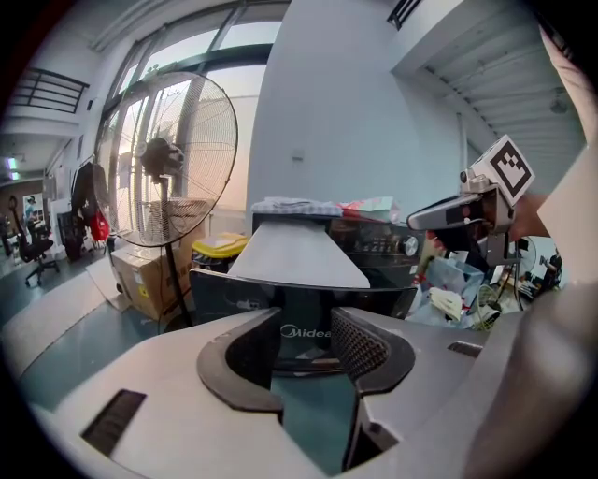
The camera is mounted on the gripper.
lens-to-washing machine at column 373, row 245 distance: 38.9 cm
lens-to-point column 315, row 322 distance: 9.8 cm
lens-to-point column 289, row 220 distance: 38.3 cm
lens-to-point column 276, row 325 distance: 8.5 cm
